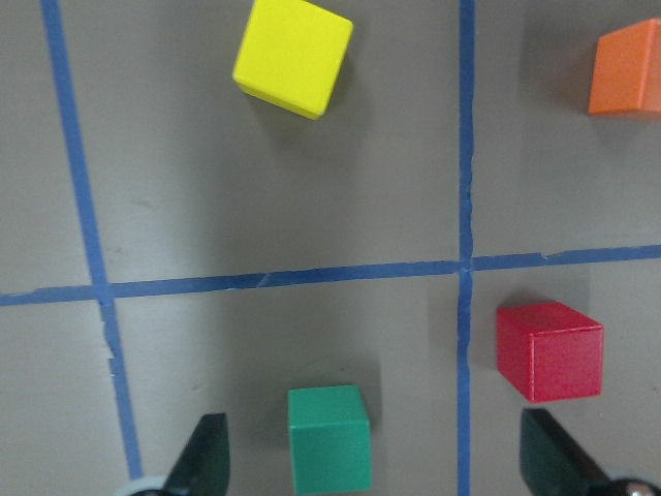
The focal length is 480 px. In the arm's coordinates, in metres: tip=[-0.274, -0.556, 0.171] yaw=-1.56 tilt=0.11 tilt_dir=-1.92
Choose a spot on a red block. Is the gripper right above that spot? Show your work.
Red block: at (549, 345)
Going straight down, the gripper lands at: (327, 297)
Error right in the image ≈ 0.134 m
Error up in the image ≈ -0.025 m
Image right, in the arm's axes = (cos(yaw), sin(yaw)) = (cos(-1.56), sin(-1.56)) = (0.011, -1.000)
Image up, in the arm's axes = (-sin(yaw), cos(yaw)) = (1.000, 0.011)
Move = error right × image right + error up × image up = 0.134 × (0.011, -1.000) + (-0.025) × (1.000, 0.011) = (-0.024, -0.134) m
Target = tip + move = (-0.274, -0.556) + (-0.024, -0.134) = (-0.298, -0.690) m
Distance to move = √((-0.024)² + (-0.134)²) = 0.136 m
Lined up (within 0.02 m)? 0.136 ≥ 0.02, so no
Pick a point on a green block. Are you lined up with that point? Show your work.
Green block: at (328, 423)
Going straight down, the gripper lands at: (327, 297)
Error right in the image ≈ -0.004 m
Error up in the image ≈ -0.067 m
Image right, in the arm's axes = (cos(yaw), sin(yaw)) = (cos(-1.56), sin(-1.56)) = (0.011, -1.000)
Image up, in the arm's axes = (-sin(yaw), cos(yaw)) = (1.000, 0.011)
Move = error right × image right + error up × image up = -0.004 × (0.011, -1.000) + (-0.067) × (1.000, 0.011) = (-0.067, 0.003) m
Target = tip + move = (-0.274, -0.556) + (-0.067, 0.003) = (-0.341, -0.553) m
Distance to move = √((-0.067)² + 0.003²) = 0.067 m
Lined up (within 0.02 m)? 0.067 ≥ 0.02, so no
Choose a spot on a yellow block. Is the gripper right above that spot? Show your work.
Yellow block: at (294, 43)
Going straight down, the gripper lands at: (327, 297)
Error right in the image ≈ -0.018 m
Error up in the image ≈ 0.148 m
Image right, in the arm's axes = (cos(yaw), sin(yaw)) = (cos(-1.56), sin(-1.56)) = (0.011, -1.000)
Image up, in the arm's axes = (-sin(yaw), cos(yaw)) = (1.000, 0.011)
Move = error right × image right + error up × image up = -0.018 × (0.011, -1.000) + 0.148 × (1.000, 0.011) = (0.148, 0.020) m
Target = tip + move = (-0.274, -0.556) + (0.148, 0.020) = (-0.126, -0.536) m
Distance to move = √(0.148² + 0.020²) = 0.149 m
Lined up (within 0.02 m)? 0.149 ≥ 0.02, so no
